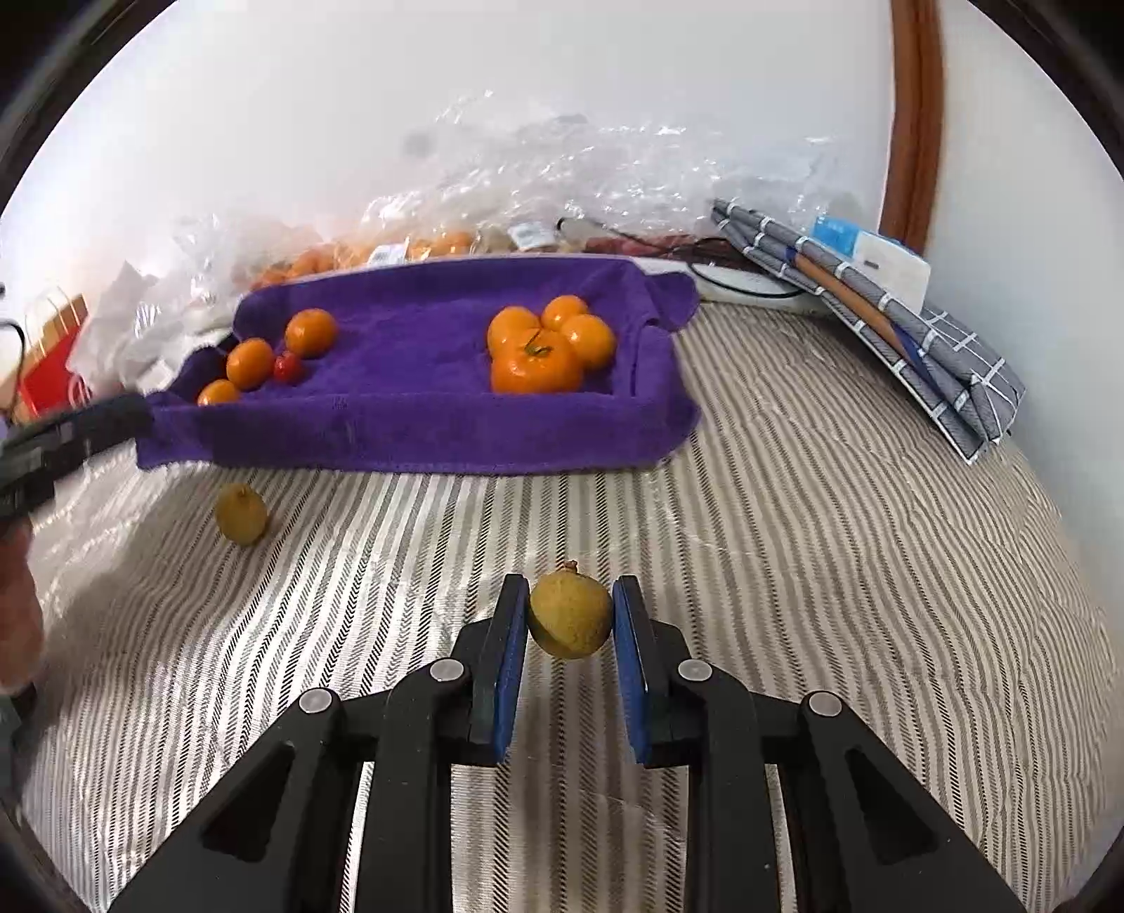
Any idea how wide the small yellow-brown round fruit is?
=> 23 mm
What depth does the camera see the folded grey checked cloth at?
=> 213 mm
whats closer to the camera the red cherry tomato or the purple towel
=> the purple towel
